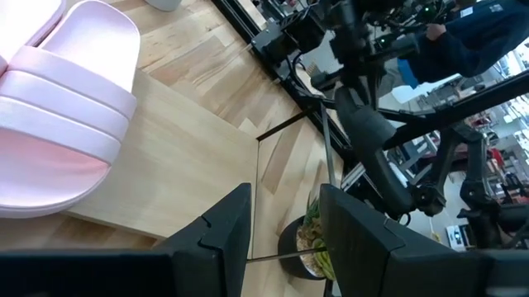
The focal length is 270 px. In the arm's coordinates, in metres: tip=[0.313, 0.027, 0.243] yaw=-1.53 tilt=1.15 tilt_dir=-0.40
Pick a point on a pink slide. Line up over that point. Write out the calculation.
Pink slide: pixel (69, 100)
Where the gripper would land: (96, 279)
Error right in the picture ≈ -0.089 m
Error up in the picture ≈ 0.111 m
Picture right, in the arm's axes = (cos(yaw), sin(yaw)) = (cos(-1.53), sin(-1.53)) = (0.041, -0.999)
Picture up, in the arm's axes = (-sin(yaw), cos(yaw)) = (0.999, 0.041)
Move = error right * picture right + error up * picture up = -0.089 * (0.041, -0.999) + 0.111 * (0.999, 0.041) = (0.107, 0.093) m
New position = tip + move = (0.313, 0.027) + (0.107, 0.093) = (0.420, 0.120) m
Distance to move = sqrt(0.107^2 + 0.093^2) = 0.142 m
Lined up before moving (within 0.02 m)? 0.142 >= 0.02, so no
